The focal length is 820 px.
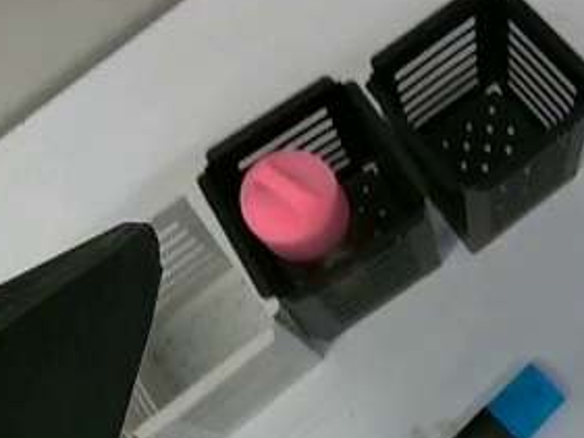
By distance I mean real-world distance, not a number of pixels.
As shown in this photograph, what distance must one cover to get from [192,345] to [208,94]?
15.6 centimetres

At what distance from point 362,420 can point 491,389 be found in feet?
0.226

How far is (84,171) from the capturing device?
52.0 cm

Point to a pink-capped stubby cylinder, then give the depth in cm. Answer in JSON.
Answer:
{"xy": [296, 204], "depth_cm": 33.5}

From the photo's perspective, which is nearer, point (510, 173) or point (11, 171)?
point (510, 173)

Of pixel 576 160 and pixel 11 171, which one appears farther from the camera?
pixel 11 171

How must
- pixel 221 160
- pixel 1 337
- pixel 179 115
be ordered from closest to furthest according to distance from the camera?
pixel 1 337
pixel 221 160
pixel 179 115

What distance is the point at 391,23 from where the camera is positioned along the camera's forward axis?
0.503 meters

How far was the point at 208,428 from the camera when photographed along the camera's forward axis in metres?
0.408

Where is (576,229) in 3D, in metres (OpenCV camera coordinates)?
(0.156, 0.006, 0.434)

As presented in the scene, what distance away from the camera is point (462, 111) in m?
0.464

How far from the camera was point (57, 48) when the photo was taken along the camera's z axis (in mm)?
522

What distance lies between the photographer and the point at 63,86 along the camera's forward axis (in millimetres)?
552

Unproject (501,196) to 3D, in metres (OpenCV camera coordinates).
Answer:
(0.100, -0.011, 0.382)

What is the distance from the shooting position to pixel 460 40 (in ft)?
1.305

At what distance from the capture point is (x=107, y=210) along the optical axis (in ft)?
1.667

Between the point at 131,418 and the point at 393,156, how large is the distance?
0.546 feet

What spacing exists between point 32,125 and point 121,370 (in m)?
0.430
